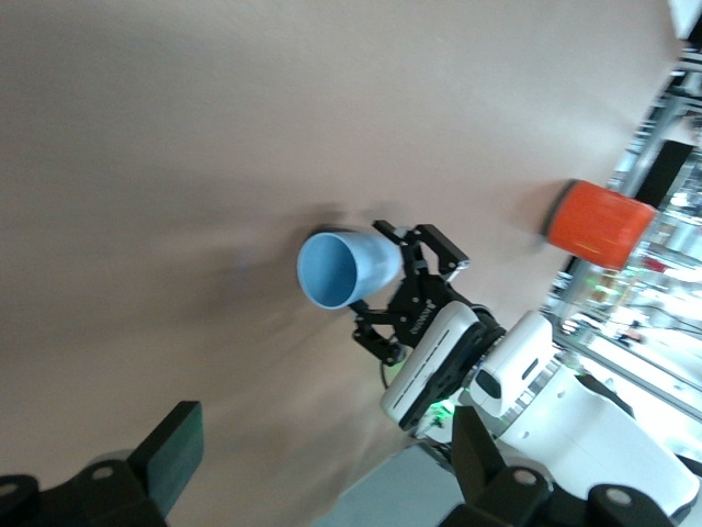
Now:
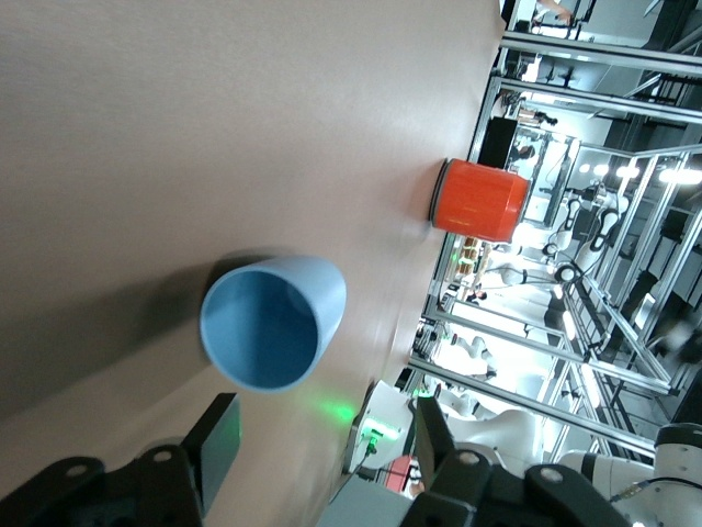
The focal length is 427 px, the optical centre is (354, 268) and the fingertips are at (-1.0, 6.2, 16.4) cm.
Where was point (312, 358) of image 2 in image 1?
[350, 293]
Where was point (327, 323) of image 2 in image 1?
[370, 277]
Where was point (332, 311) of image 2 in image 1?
[380, 273]
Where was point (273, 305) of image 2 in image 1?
[347, 263]
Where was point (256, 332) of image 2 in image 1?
[331, 275]
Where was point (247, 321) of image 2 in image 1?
[328, 270]
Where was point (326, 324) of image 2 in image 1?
[367, 277]
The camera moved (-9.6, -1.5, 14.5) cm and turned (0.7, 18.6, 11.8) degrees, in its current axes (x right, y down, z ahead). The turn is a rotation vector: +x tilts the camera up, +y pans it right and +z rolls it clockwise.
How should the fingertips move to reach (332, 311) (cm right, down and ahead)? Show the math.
Same point in image 1: (380, 273)
Lens distortion: small
Corrected for the turn = (380, 273) rotated by (-0.7, -18.6, -11.8) degrees = (241, 288)
Parallax in x = 241 - 332 = -91 px
Pixels from centre = 241 - 354 = -113 px
Depth = (focal length * move right - pixels from centre * move ahead) / parallax = (427 * (-9.6) - (-113) * 14.5) / (-91) = (-4099.2 - (-1638.5)) / (-91) = -2460.7 / (-91) = 27.0 cm
Right of the camera = (x - centre x) * depth / focal length = (332 - 354) * 27.0 / 427 = -1.4 cm
Down from the camera = (y - centre y) * depth / focal length = (311 - 268) * 27.0 / 427 = 2.7 cm
From the fingertips = (right, down, depth) - fingertips = (-1.4, 2.7, 27.0) - (-1.0, 6.2, 16.4) = (-0.4, -3.5, 10.6) cm
Would the fingertips close on that exact spot? no
